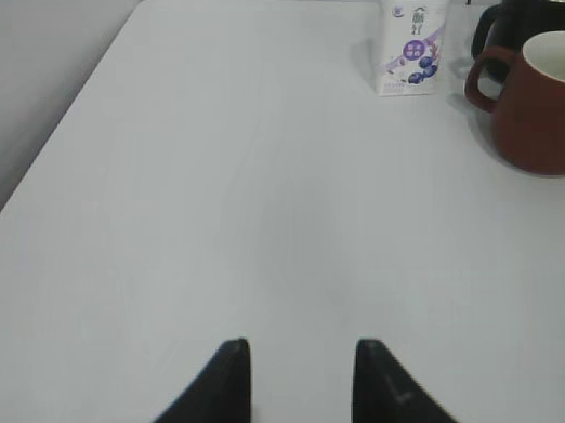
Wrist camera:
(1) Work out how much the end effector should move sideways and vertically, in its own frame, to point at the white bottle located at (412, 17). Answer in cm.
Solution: Move the gripper 10.0 centimeters to the right and 8.4 centimeters up.
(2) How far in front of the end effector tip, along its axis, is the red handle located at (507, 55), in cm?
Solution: Still 35.8 centimeters.
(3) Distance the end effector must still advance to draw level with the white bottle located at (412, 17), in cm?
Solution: Around 39.3 centimeters to go.
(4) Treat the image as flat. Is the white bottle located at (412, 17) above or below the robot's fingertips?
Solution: In the image, the white bottle located at (412, 17) is above the robot's fingertips.
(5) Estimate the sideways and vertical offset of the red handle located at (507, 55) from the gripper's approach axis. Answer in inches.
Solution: Aligning the claw with the red handle located at (507, 55) in the end effector's frame takes 6.7 inches to the right and 2.1 inches up.
